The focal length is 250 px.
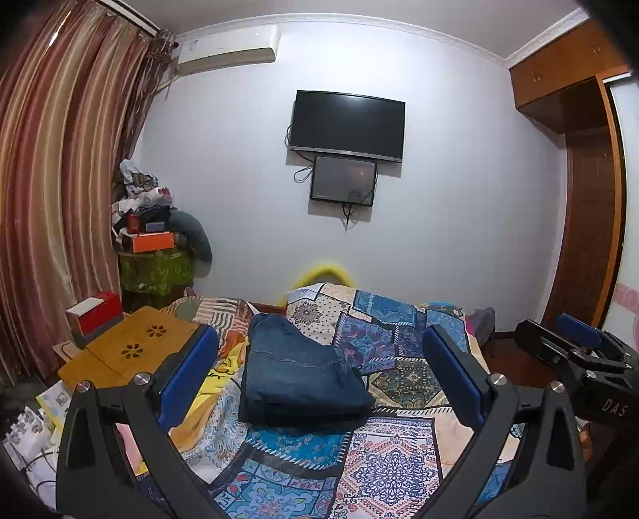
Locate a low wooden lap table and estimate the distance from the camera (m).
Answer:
(127, 351), 0.545 m

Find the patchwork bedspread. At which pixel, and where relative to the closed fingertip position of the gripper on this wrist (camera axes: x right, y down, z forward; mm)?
(383, 451), offset (116, 320, 205)

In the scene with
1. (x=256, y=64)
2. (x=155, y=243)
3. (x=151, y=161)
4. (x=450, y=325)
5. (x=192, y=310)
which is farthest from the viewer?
(x=151, y=161)

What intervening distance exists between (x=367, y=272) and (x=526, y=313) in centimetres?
168.0

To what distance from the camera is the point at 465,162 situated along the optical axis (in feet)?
4.692

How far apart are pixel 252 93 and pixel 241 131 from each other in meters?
0.307

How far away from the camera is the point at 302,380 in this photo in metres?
0.435

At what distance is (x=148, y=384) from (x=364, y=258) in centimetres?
160.7

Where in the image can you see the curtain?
(48, 199)

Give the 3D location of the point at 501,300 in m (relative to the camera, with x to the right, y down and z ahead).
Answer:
(1.526, 0.356, 1.637)

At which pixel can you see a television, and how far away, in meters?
(347, 124), 1.374 meters

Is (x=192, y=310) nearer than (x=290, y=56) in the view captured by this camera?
Yes

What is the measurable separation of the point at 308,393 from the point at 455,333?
27.65 inches

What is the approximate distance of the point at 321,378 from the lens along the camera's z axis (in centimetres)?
46.4

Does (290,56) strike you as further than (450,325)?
Yes

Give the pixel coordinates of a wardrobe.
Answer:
(587, 160)

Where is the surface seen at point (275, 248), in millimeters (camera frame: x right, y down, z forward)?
(-302, -60, 1649)

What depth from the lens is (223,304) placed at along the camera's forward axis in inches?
42.43

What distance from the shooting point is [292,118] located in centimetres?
138.4

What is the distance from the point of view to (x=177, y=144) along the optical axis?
1.502 meters

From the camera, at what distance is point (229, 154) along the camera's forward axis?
1514 millimetres

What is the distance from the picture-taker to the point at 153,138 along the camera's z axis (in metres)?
1.489
